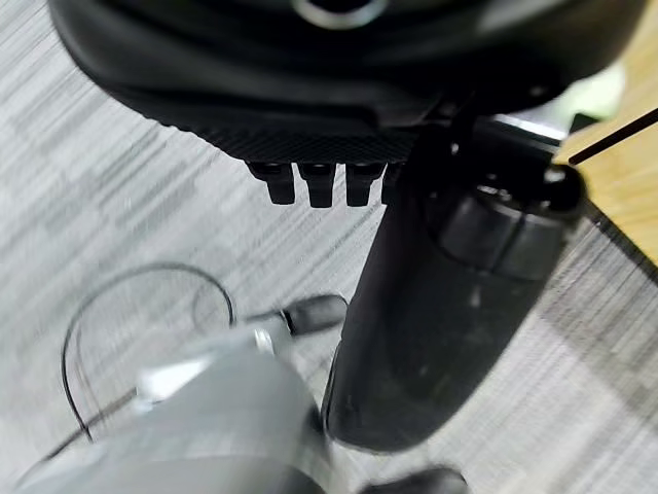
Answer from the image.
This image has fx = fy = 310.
Estimate how far from the lens pixel (313, 341) is.
60 centimeters
Under 83 centimeters from the camera, pixel (482, 439)?
yes
Give me the depth of pixel (20, 416).
57 centimeters
Report the depth value at pixel (595, 239).
62 centimeters
Could you tell me how far apart pixel (482, 439) and pixel (595, 239) really are?
45 centimeters
Tell me the distance from the camera to pixel (570, 465).
58 centimeters
Report the depth value at pixel (215, 298).
60 centimeters
Range to pixel (638, 446)?
59 centimeters
